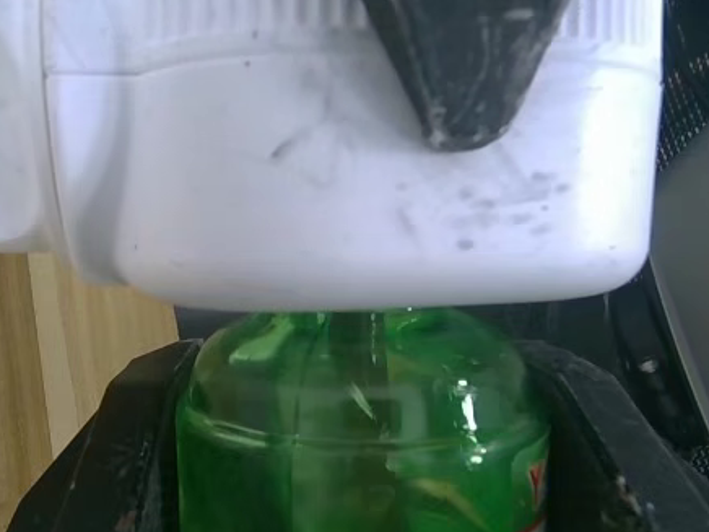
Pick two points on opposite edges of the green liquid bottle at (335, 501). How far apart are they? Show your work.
Actual span ~ 3.9 cm
Opposite edges: (179, 501), (543, 501)
Span in pixels = 543 - 179 = 364 px
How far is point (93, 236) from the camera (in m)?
0.06
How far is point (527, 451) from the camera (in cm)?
6.7
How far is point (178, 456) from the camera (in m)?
0.07
